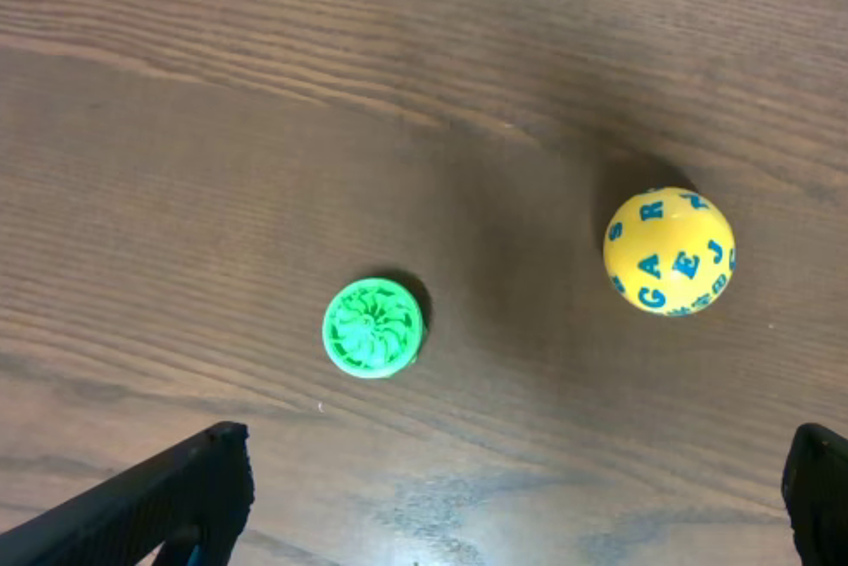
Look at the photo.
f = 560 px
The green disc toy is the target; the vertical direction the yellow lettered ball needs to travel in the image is down.
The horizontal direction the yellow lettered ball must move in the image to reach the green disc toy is left.
